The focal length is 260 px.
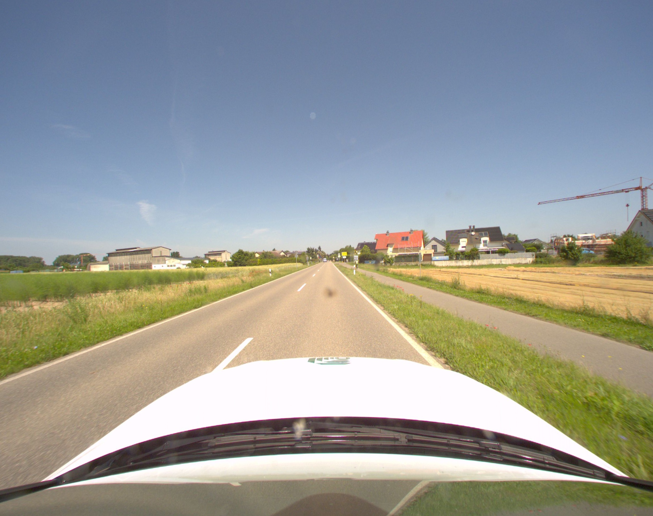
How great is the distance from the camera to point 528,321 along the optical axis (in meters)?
7.54

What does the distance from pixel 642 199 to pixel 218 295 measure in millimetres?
119567

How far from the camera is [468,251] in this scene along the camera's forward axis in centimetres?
6494

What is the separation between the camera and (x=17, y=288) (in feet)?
44.0

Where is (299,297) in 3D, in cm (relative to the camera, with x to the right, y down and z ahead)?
(-112, 161, 1078)

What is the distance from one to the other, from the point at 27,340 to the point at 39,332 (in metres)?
1.16

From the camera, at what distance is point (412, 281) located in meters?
20.5

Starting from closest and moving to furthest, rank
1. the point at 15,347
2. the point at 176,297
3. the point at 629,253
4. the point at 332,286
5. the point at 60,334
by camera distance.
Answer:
the point at 15,347, the point at 60,334, the point at 176,297, the point at 332,286, the point at 629,253

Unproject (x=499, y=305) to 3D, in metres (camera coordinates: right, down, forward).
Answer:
(6.64, 1.79, 9.96)

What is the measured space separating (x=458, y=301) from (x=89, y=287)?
22.8 metres

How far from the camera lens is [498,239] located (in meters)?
71.7

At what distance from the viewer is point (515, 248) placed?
6687 centimetres

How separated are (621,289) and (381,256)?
191 feet

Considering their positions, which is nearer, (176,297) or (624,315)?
(624,315)

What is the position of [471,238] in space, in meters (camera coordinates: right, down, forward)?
(42.13, -5.50, 75.34)

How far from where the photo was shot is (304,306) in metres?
8.63

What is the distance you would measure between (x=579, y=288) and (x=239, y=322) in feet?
69.3

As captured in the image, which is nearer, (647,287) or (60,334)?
(60,334)

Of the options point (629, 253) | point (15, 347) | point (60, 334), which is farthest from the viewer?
point (629, 253)

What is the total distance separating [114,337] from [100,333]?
0.34m

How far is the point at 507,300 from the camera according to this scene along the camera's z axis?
10.6 metres

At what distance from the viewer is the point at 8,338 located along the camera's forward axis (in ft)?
17.9

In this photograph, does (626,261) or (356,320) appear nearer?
(356,320)
